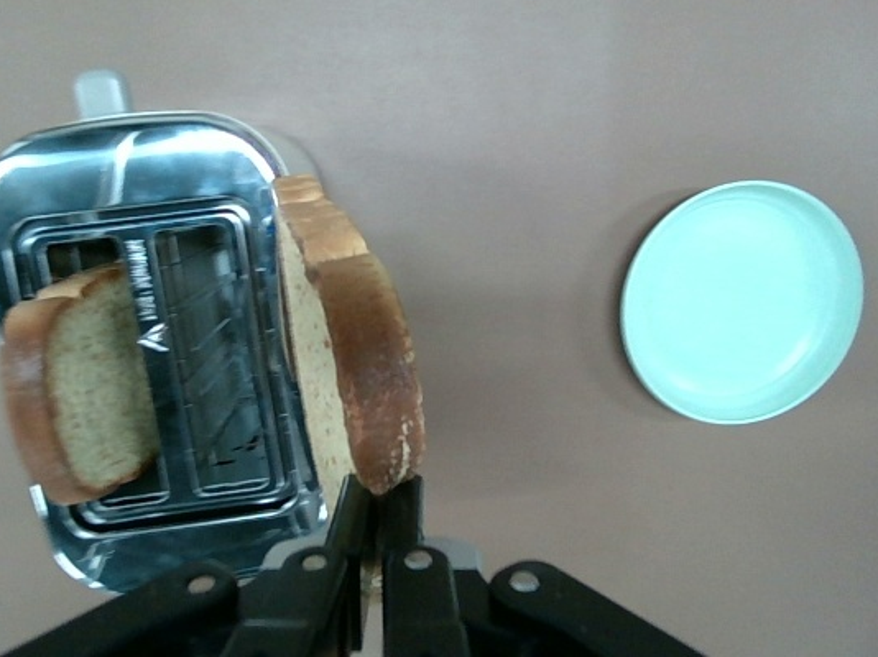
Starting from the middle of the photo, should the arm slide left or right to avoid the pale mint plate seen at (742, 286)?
left
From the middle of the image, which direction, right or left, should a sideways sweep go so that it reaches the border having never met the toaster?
right
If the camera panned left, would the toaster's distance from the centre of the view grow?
no
